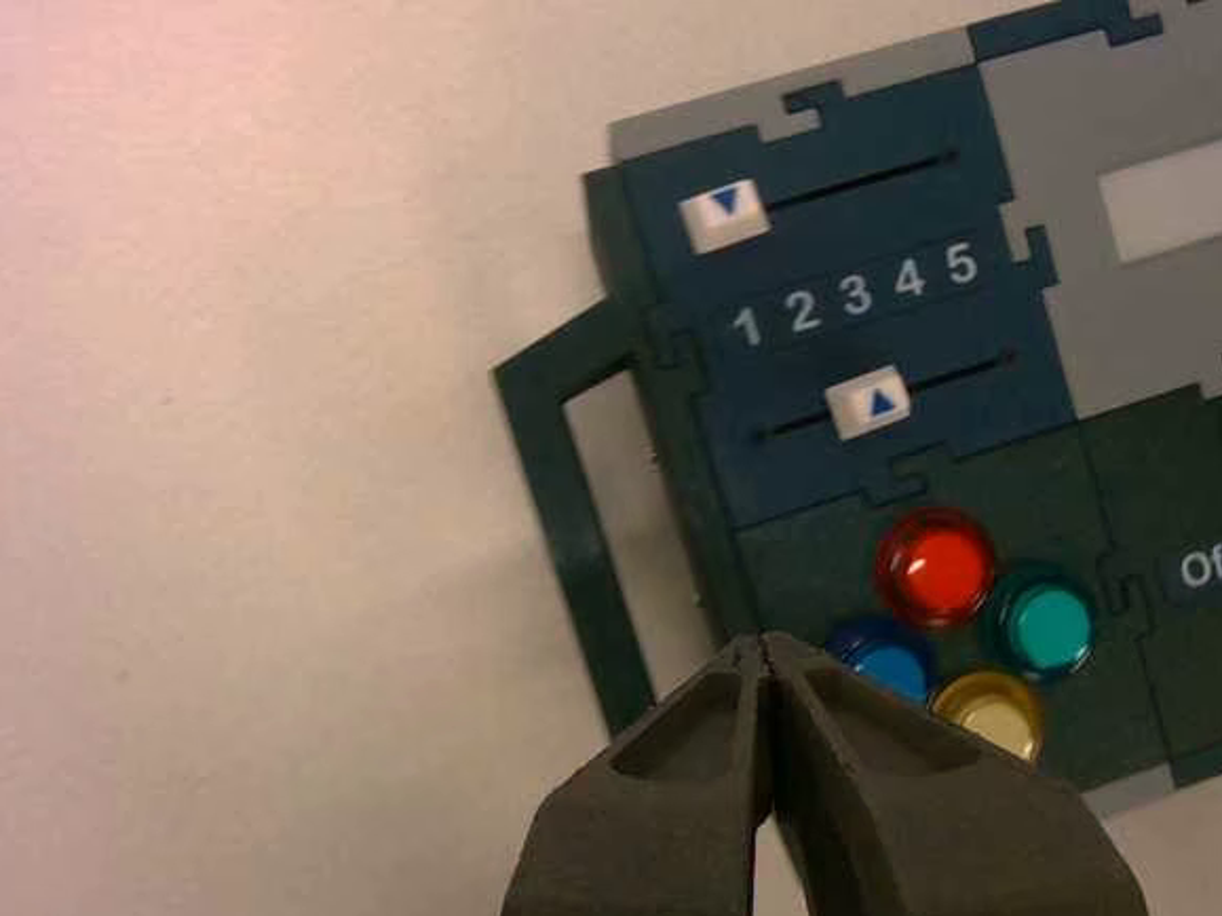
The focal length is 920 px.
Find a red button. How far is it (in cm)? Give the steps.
Location: (936, 566)
Edges: (934, 507), (934, 630)
Span in the image = 630 - 507 = 123 px
Physical span ≈ 3.2 cm
Depth = focal length × physical span / span in the image = 920 × 3.2 / 123 = 23.9 cm
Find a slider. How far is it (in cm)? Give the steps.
Location: (870, 402)
Edges: (833, 416), (906, 388)
Span in the image = √((906 - 833)² + (416 - 388)²) = 78 px
Physical span ≈ 1.9 cm
Depth = focal length × physical span / span in the image = 920 × 1.9 / 78 = 22.4 cm
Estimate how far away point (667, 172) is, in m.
0.233
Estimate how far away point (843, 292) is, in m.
0.238
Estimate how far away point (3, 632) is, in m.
0.307
